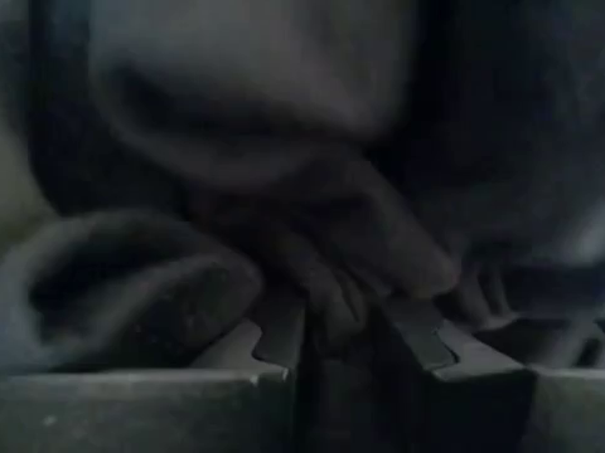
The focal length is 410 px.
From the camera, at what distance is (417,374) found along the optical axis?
65 mm

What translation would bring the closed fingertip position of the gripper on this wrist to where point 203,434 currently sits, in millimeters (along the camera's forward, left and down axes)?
(-73, 16, 1)

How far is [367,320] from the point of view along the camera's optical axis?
3.56 inches

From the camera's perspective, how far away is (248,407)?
0.04 meters

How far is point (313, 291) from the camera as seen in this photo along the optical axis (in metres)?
0.08

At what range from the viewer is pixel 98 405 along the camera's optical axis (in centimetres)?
3.5

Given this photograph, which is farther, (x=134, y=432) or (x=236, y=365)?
(x=236, y=365)

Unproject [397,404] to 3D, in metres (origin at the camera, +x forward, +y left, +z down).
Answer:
(0.075, -0.017, 0.032)

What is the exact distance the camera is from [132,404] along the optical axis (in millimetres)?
35

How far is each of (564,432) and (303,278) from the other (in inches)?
2.05

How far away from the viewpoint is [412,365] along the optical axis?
0.217 ft

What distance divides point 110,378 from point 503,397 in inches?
1.57

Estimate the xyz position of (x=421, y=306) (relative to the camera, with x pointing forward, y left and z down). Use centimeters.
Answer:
(8.2, -2.4, 1.6)

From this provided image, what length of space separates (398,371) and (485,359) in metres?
0.02

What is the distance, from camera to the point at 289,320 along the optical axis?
0.07 meters

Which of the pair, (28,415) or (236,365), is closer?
(28,415)

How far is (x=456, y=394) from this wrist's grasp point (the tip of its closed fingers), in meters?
0.06

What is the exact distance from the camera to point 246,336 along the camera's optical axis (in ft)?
0.22

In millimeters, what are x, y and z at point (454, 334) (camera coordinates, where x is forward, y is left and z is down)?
(70, -26, 18)

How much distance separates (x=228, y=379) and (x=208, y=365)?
0.03 metres

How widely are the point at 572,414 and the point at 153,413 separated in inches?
1.45

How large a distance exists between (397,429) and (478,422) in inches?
1.19
